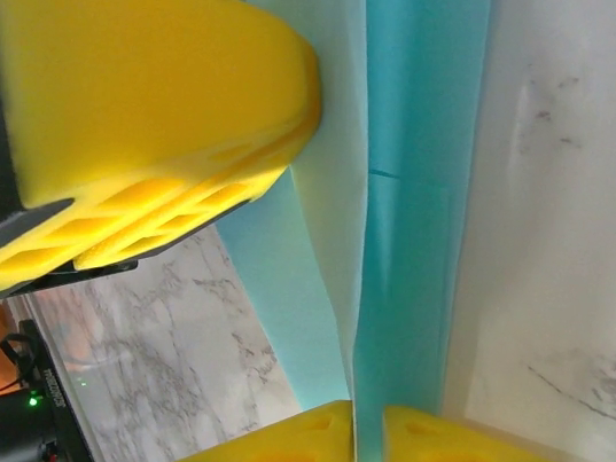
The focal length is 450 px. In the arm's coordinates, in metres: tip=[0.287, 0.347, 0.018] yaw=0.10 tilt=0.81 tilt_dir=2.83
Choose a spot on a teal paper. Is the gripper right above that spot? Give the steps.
Teal paper: pixel (427, 18)
Spot straight below the gripper: (369, 425)
Error right in the image ≈ 0.015 m
Error up in the image ≈ 0.076 m
Image right, in the arm's axes = (cos(yaw), sin(yaw)) = (cos(0.10), sin(0.10)) = (0.995, 0.100)
Image up, in the arm's axes = (-sin(yaw), cos(yaw)) = (-0.100, 0.995)
Move = error right * image right + error up * image up = 0.015 * (0.995, 0.100) + 0.076 * (-0.100, 0.995) = (0.007, 0.077) m
New position = tip + move = (0.287, 0.347) + (0.007, 0.077) = (0.294, 0.424) m
Distance to move = sqrt(0.007^2 + 0.077^2) = 0.077 m
Lined up (within 0.02 m)? 0.077 >= 0.02, so no
